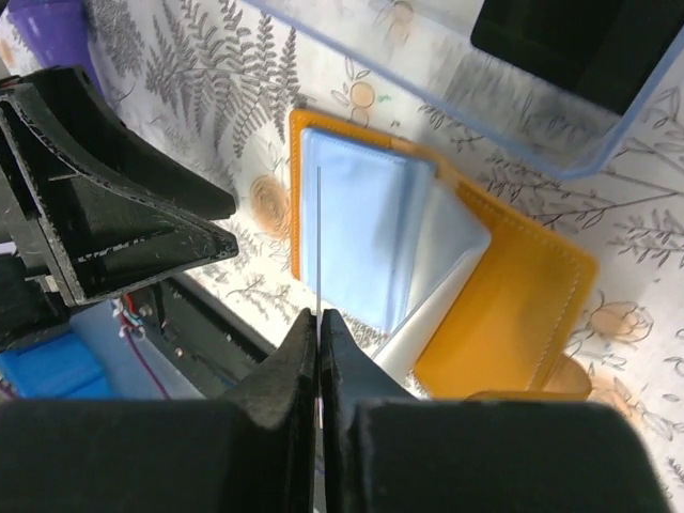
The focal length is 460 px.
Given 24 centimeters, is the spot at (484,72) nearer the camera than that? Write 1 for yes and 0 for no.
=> 1
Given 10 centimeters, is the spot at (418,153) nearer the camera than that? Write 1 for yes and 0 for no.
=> 0
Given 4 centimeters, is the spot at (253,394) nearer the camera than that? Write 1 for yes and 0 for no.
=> 0
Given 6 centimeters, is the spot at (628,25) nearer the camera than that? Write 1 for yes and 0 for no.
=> 0
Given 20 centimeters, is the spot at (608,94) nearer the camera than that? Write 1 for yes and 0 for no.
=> 1
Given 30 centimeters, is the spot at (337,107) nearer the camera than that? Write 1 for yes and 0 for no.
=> 1
